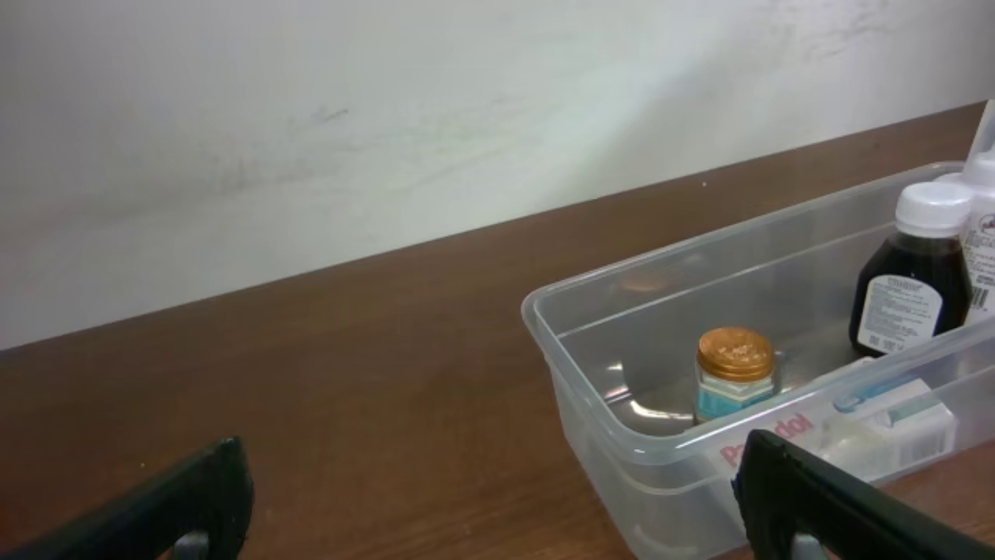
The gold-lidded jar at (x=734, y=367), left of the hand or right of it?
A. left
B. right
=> B. right
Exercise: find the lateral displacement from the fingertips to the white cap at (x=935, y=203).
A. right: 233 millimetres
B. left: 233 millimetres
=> A. right: 233 millimetres
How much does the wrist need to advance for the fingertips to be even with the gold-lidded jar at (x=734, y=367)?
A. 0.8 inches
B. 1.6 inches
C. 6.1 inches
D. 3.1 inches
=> C. 6.1 inches
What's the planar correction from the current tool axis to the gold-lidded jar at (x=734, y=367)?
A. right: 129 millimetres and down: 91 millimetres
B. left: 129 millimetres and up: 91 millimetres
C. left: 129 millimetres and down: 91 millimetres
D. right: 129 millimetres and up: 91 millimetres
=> A. right: 129 millimetres and down: 91 millimetres
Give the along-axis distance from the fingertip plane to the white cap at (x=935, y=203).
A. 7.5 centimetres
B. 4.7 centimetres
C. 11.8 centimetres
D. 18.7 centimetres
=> D. 18.7 centimetres
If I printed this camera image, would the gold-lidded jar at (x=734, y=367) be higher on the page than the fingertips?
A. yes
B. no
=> A. yes
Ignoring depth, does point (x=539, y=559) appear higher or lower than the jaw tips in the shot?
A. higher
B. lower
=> B. lower
